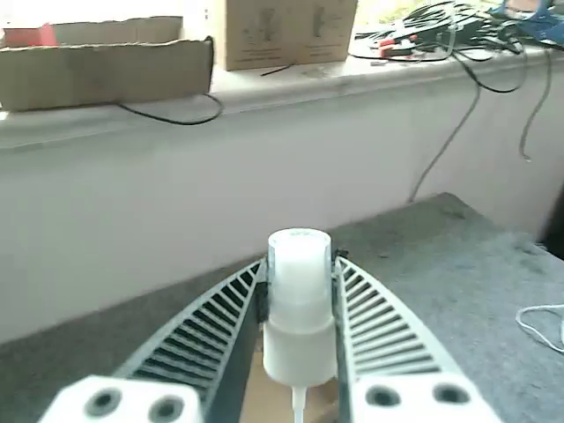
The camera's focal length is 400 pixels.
The point at 247,174 from the point at 135,248, distance?
A) 31.8 centimetres
B) 17.2 centimetres
Answer:
B) 17.2 centimetres
Relative to the point at 179,185, how far back does the point at 561,127 sit?
A) 47.4 centimetres
B) 16.5 centimetres
C) 28.0 centimetres
Answer:
A) 47.4 centimetres
Checking: how far is the point at 86,288 from my camera right now?
A) 49.1 centimetres
B) 72.2 centimetres
Answer:
A) 49.1 centimetres
Depth estimate for the point at 247,174, please.
A) 53.9 centimetres
B) 33.6 centimetres
Answer:
A) 53.9 centimetres
For this image, determine the depth of the point at 462,307.
A) 117.2 centimetres
B) 26.8 centimetres
C) 56.1 centimetres
Answer:
C) 56.1 centimetres
How far from the camera would you say the point at 135,248 is?
A) 33.3 centimetres
B) 50.1 centimetres
Answer:
B) 50.1 centimetres
Depth to the point at 124,308, please.
A) 91.7 centimetres
B) 52.1 centimetres
C) 161.4 centimetres
Answer:
B) 52.1 centimetres
